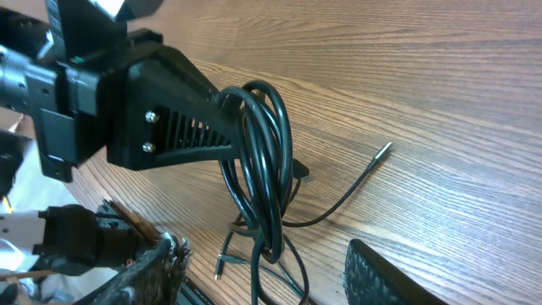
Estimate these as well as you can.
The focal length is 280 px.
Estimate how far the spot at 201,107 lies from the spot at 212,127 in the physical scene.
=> 0.5 in
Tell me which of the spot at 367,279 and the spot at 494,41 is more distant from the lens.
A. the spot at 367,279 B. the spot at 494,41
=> B. the spot at 494,41
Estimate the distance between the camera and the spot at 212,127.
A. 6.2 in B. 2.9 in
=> A. 6.2 in
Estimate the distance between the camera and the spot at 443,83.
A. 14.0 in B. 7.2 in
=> A. 14.0 in
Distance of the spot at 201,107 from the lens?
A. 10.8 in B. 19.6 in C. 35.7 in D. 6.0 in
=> D. 6.0 in
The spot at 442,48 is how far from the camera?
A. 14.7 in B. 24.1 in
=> A. 14.7 in
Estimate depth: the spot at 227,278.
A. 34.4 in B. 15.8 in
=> B. 15.8 in
